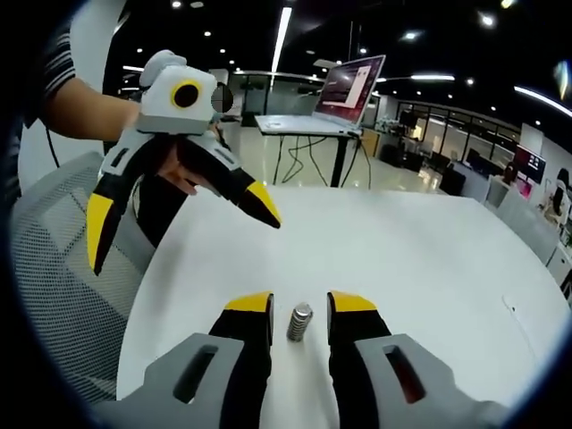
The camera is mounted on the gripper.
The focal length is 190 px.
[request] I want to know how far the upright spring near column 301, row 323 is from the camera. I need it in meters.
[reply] About 0.131 meters from the camera.
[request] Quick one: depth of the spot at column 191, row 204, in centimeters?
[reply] That's 34.9 centimeters.
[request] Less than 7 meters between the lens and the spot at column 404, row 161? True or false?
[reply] true
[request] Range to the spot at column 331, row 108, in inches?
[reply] Roughly 22.4 inches from the viewpoint.
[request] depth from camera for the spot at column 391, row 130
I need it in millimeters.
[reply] Looks like 4343 millimeters.
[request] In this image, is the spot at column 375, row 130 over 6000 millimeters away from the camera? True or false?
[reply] false
